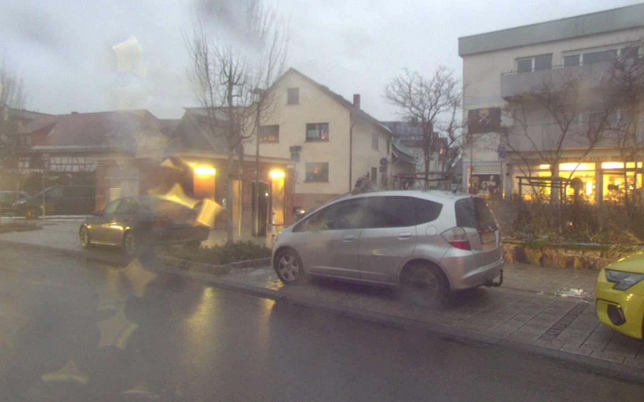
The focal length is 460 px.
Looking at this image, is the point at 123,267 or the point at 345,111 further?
the point at 345,111

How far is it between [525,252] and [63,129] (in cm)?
5801

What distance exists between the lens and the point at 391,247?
6156 millimetres

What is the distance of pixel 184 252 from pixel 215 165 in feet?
26.7

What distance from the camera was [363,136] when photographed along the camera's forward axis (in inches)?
1312

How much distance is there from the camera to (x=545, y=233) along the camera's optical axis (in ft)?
29.3

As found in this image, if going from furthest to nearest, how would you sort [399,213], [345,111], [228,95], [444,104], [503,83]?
[345,111], [503,83], [444,104], [228,95], [399,213]

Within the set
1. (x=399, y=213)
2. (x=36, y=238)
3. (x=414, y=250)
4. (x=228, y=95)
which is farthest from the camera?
(x=36, y=238)

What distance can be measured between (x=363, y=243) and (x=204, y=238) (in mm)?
5787

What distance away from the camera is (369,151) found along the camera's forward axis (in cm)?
3489

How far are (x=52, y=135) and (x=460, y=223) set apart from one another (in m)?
59.8

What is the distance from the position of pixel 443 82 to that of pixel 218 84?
5.83 metres

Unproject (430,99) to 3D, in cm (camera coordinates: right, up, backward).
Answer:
(280, 254, -1154)

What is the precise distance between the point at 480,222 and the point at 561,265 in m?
3.69

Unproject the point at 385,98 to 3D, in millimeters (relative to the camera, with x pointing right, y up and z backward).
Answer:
(1684, 2607, -11805)

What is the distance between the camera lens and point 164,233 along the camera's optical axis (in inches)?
415

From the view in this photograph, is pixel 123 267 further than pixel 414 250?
Yes

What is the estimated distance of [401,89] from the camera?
1134 cm

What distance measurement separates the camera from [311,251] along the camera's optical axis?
23.4 ft

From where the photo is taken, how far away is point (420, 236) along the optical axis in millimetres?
5934

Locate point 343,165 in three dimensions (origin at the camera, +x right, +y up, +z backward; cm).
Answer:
(147, 228, -3033)

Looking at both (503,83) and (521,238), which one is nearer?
(521,238)

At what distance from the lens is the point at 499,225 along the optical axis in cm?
615
